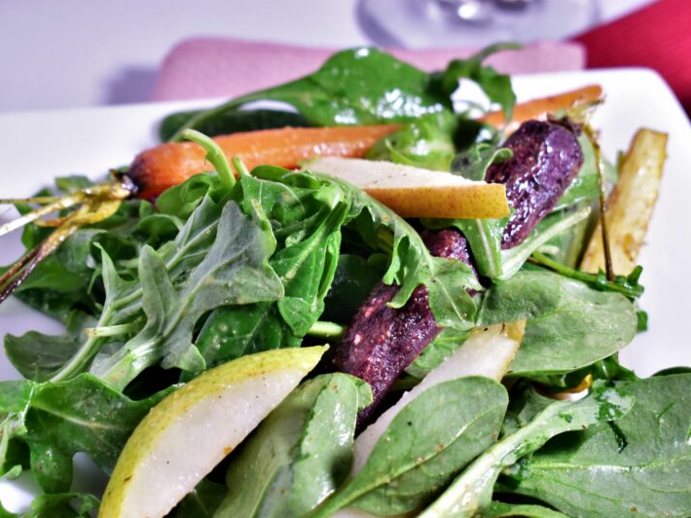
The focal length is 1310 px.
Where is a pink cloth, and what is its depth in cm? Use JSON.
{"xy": [297, 61], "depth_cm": 45.3}
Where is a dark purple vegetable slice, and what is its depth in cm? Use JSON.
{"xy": [414, 320], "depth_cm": 27.9}
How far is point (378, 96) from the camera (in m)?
0.38
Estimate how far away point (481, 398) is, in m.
0.26
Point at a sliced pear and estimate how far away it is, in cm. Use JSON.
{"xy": [461, 364], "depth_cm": 27.5}
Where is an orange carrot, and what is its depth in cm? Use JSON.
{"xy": [301, 145], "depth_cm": 35.0}
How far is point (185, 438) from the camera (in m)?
0.26
